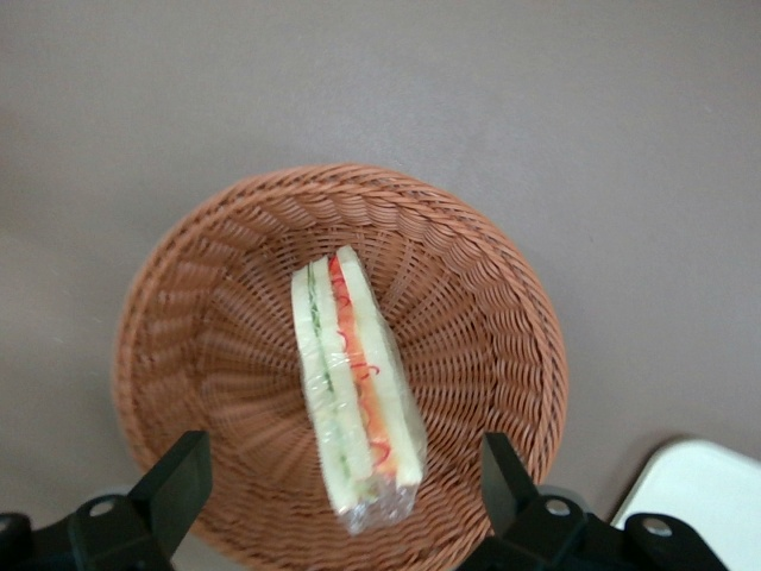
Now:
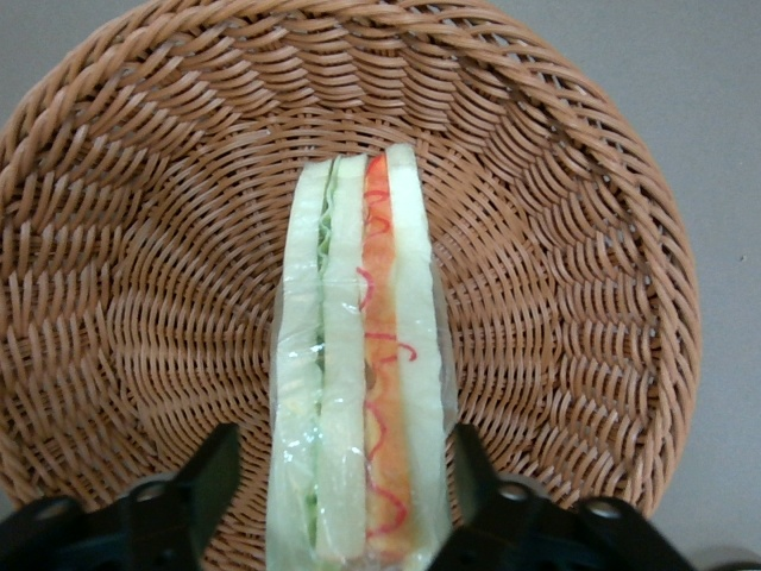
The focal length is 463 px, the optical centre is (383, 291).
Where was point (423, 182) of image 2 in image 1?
[367, 261]
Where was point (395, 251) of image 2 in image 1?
[354, 316]
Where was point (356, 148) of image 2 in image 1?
[320, 250]
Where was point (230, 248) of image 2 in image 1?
[262, 330]
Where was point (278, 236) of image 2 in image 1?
[290, 315]
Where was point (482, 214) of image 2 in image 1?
[409, 266]
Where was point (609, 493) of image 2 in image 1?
[535, 416]
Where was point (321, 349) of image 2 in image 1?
[329, 381]
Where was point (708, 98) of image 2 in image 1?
[531, 150]
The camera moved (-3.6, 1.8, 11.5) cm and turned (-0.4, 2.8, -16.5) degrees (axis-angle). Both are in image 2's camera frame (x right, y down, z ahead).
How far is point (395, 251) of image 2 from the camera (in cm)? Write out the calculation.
Match in image 1: (354, 316)
Lens distortion: small
Corrected for the turn = (354, 316) rotated by (0.4, -2.8, 16.5) degrees = (326, 300)
Disparity in x = 326 - 395 = -69 px
Pixels from centre = 326 - 383 = -57 px
Depth = (focal length · move right - pixels from centre · move ahead) / disparity = (463 · (-3.6) - (-57) · 11.5) / (-69) = (-1666.8 - (-655.5)) / (-69) = -1011.3 / (-69) = 14.7 cm
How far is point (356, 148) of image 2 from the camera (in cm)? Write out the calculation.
Match in image 1: (320, 250)
Lens distortion: small
Corrected for the turn = (320, 250) rotated by (0.4, -2.8, 16.5) degrees = (312, 227)
Disparity in y = 227 - 148 = 79 px
Pixels from centre = 227 - 291 = -64 px
Depth = (focal length · move down - pixels from centre · move ahead) / disparity = (463 · 1.8 - (-64) · 11.5) / 79 = (833.4 - (-736)) / 79 = 1569.4 / 79 = 19.9 cm
